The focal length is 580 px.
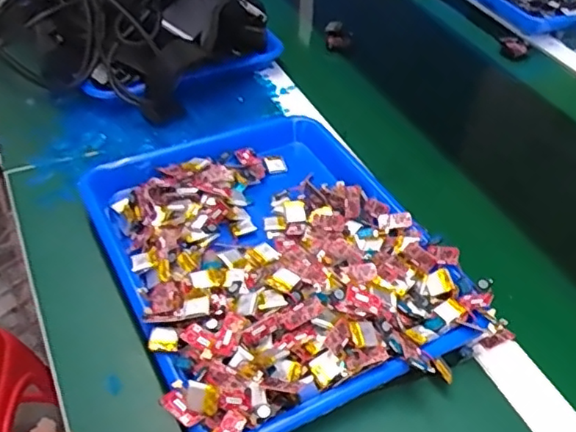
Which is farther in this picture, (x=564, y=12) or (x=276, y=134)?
(x=564, y=12)

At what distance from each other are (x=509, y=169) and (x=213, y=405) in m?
1.394

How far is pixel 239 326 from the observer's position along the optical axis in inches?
16.25

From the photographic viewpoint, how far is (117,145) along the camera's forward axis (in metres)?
0.662

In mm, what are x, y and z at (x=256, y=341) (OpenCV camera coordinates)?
(-21, 89, 414)

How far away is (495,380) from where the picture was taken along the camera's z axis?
433 mm

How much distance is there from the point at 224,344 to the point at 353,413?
0.105 metres

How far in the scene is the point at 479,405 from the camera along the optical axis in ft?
1.351

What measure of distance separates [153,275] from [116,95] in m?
0.303

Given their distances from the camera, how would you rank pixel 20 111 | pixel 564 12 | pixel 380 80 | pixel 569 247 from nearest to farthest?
1. pixel 20 111
2. pixel 564 12
3. pixel 569 247
4. pixel 380 80

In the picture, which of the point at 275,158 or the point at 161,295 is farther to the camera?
the point at 275,158

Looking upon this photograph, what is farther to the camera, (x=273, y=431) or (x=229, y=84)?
(x=229, y=84)

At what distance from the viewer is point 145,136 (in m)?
0.691

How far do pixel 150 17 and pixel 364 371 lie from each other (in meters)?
0.468

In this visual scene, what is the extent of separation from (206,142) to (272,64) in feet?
0.707

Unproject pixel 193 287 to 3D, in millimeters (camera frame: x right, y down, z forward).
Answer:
(-69, 55, 449)

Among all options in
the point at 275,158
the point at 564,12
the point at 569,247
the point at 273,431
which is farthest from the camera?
the point at 569,247

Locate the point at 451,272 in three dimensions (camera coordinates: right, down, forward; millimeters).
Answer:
(135, 46, 468)

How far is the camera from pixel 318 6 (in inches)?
61.24

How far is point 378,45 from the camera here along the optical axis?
172.0cm

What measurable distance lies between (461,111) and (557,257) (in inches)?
29.23

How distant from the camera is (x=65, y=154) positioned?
25.48 inches

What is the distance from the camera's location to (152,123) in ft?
2.247
